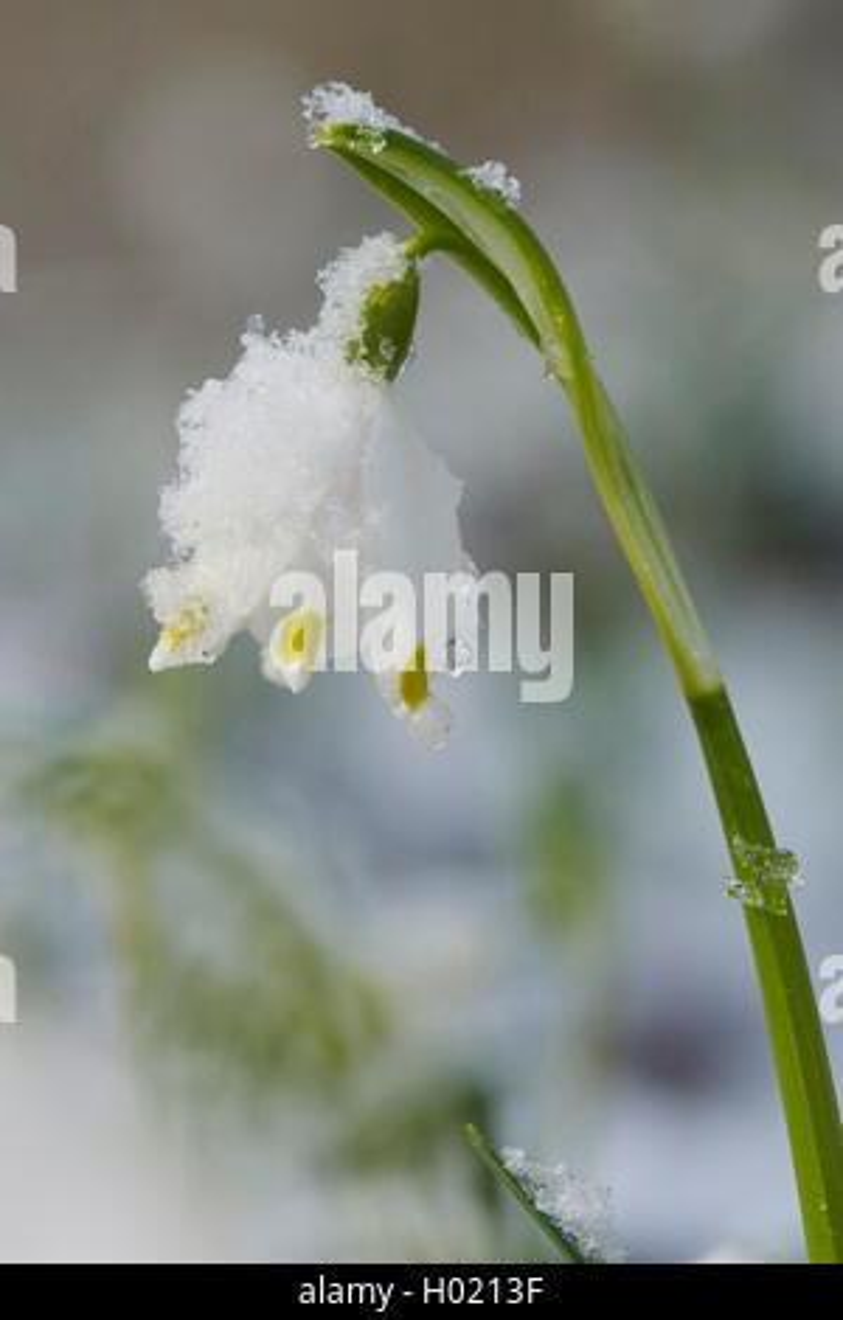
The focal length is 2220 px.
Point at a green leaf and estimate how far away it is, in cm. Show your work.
Position in the image: (532, 1209)
Endpoints: (467, 1127), (585, 1262)
Size in the image = sqrt((585 - 467)^2 + (1262 - 1127)^2) = 179 px
Physical size: about 1.2 cm
Depth = focal length * physical size / size in the image = 2220 * 1.2 / 179 = 14.9 cm
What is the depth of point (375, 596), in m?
0.147
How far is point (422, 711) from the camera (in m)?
0.148
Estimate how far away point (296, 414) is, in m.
0.149
